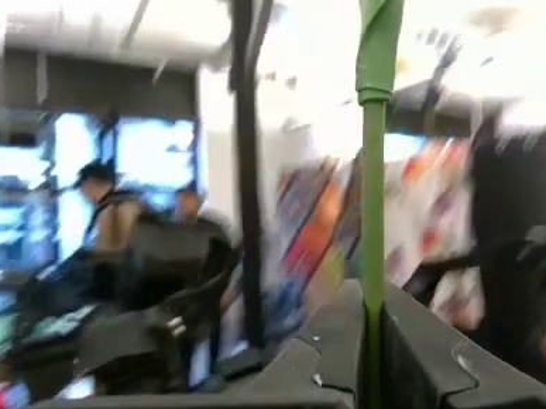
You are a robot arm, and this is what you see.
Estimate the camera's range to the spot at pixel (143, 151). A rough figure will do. 461 cm
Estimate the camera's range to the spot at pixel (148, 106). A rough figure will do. 467 cm
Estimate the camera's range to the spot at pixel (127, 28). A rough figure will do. 418 cm
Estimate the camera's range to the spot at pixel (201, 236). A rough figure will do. 41 cm
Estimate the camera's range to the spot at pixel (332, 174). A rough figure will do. 328 cm
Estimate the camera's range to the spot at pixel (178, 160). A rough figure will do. 470 cm
